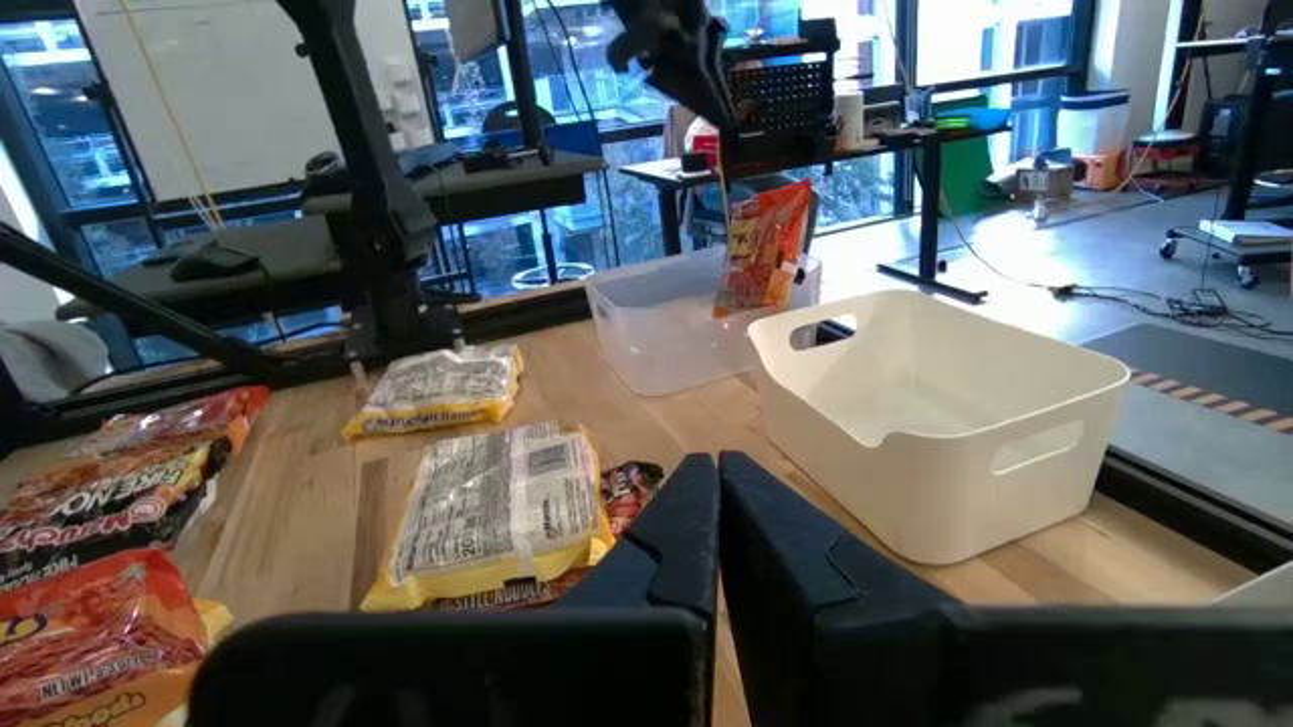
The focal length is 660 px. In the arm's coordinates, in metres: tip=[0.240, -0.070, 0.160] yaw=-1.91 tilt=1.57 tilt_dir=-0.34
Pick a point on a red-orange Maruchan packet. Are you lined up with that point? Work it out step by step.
Red-orange Maruchan packet: at (102, 627)
Spot straight below the gripper: below the picture
Gap right in the picture ≈ -0.255 m
Gap up in the picture ≈ 0.116 m
Picture right, in the arm's axes = (cos(yaw), sin(yaw)) = (cos(-1.91), sin(-1.91)) = (-0.333, -0.943)
Picture up, in the arm's axes = (-sin(yaw), cos(yaw)) = (0.943, -0.333)
Move = gap right × picture right + gap up × picture up = -0.255 × (-0.333, -0.943) + 0.116 × (0.943, -0.333) = (0.194, 0.202) m
New position = tip + move = (0.240, -0.070) + (0.194, 0.202) = (0.434, 0.132) m
Distance to move = √(0.194² + 0.202²) = 0.280 m
Lined up (within 0.02 m)? 0.280 ≥ 0.02, so no
